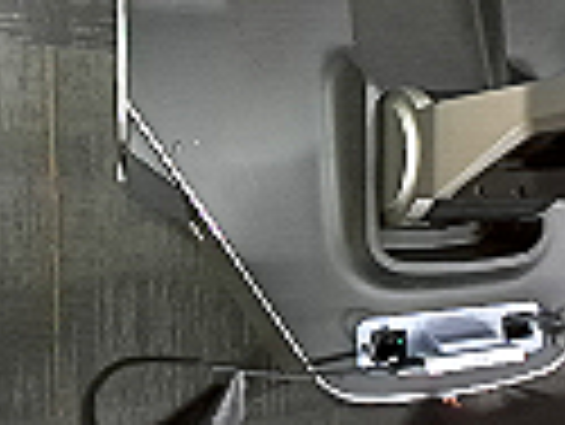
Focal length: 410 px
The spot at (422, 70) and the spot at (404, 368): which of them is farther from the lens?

the spot at (422, 70)

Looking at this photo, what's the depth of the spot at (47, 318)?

approximately 65 centimeters

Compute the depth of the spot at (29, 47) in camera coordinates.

approximately 64 centimeters

